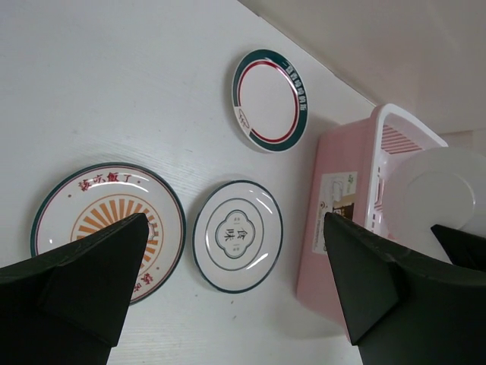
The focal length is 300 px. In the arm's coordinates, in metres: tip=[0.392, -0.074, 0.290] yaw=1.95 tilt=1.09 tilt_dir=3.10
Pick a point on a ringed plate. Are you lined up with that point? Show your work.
Ringed plate: at (237, 236)
Where the gripper would land, going straight down: (105, 210)
Offset right in the picture ≈ 0.202 m
Offset up in the picture ≈ -0.046 m
Picture right, in the arm's axes = (cos(yaw), sin(yaw)) = (cos(1.95), sin(1.95)) = (-0.370, 0.929)
Picture up, in the arm's axes = (-sin(yaw), cos(yaw)) = (-0.929, -0.370)
Move = offset right × picture right + offset up × picture up = 0.202 × (-0.370, 0.929) + (-0.046) × (-0.929, -0.370) = (-0.032, 0.205) m
New position = tip + move = (0.392, -0.074) + (-0.032, 0.205) = (0.360, 0.131) m
Length of the move = √((-0.032)² + 0.205²) = 0.207 m
Lined up (within 0.02 m)? 0.207 ≥ 0.02, so no
